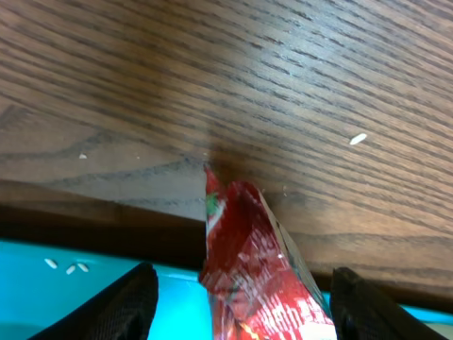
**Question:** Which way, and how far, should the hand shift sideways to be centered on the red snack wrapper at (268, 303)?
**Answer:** About 0.9 centimeters to the right, I think.

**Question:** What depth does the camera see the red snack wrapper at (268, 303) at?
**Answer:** 10.3 centimeters or so.

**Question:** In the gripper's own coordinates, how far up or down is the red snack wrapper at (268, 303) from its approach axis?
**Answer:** Move 1.4 centimeters down.

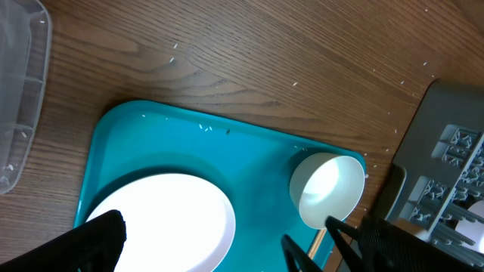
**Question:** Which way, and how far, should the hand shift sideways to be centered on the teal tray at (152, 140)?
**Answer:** About 10.2 centimeters to the left, I think.

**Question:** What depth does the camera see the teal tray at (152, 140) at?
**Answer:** 27.8 centimeters or so.

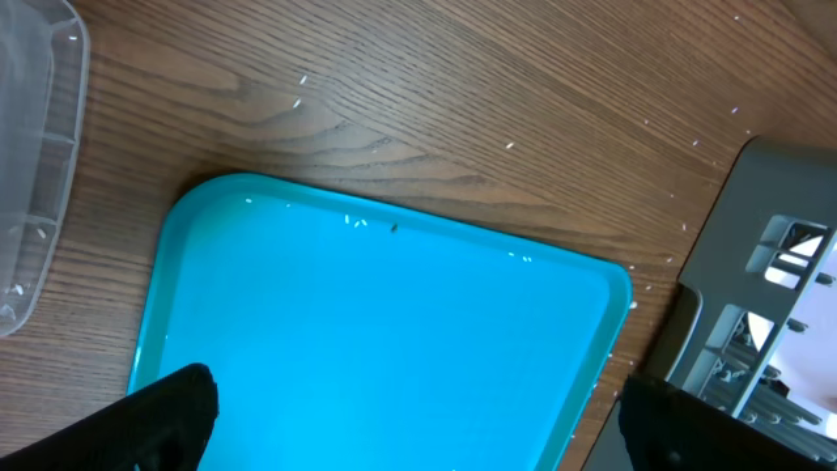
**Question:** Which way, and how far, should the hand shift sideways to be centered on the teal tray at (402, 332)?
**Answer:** About 1.5 centimeters to the left, I think.

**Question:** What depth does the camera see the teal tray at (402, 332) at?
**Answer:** 34.3 centimeters or so.

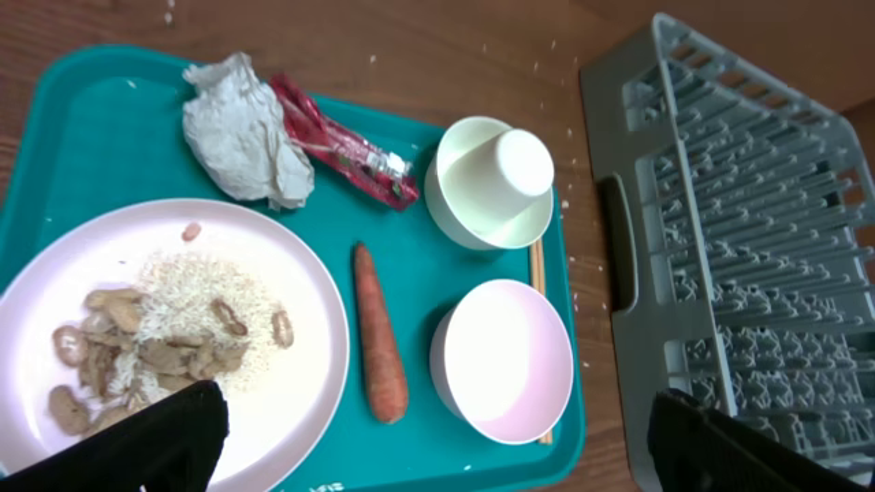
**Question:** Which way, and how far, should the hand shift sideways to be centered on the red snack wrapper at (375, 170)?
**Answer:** About 4.8 centimeters to the left, I think.

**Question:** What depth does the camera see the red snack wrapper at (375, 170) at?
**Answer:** 33.3 centimeters or so.

